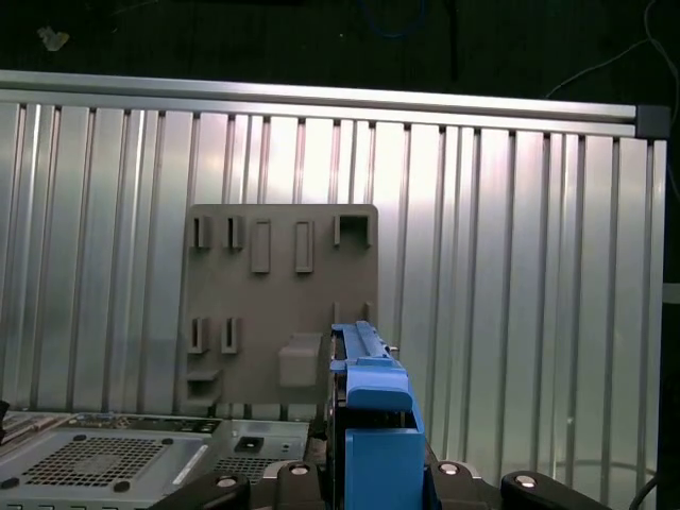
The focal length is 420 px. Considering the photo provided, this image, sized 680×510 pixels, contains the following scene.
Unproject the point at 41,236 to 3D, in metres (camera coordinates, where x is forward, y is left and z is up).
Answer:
(0.465, 0.334, 0.027)

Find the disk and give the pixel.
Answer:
(375,424)

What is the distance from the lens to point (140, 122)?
0.47 m

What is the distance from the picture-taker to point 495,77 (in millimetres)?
1271

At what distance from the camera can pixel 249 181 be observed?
1.538 feet

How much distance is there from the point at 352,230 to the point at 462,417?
239 millimetres

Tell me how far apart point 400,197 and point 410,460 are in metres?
0.39

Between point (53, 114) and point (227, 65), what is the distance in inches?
36.30

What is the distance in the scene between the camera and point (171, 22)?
1.30m

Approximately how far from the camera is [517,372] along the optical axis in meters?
0.46

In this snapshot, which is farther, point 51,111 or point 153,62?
point 153,62

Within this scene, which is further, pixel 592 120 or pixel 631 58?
pixel 631 58

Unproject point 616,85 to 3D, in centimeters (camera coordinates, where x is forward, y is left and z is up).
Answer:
(127.3, -84.7, 53.6)

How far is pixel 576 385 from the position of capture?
0.46 m

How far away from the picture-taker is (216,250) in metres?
0.46

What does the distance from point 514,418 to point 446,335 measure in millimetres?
118

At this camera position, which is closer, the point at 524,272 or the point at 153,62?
the point at 524,272

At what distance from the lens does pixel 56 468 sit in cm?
33.0
